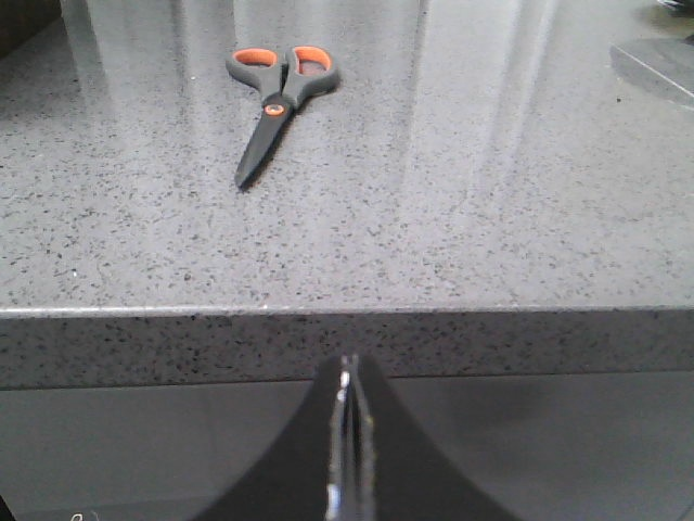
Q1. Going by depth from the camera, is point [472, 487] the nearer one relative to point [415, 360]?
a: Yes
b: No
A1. a: Yes

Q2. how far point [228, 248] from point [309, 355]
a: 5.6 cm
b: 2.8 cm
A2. a: 5.6 cm

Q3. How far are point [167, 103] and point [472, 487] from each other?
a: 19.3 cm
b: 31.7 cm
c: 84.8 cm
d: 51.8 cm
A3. b: 31.7 cm

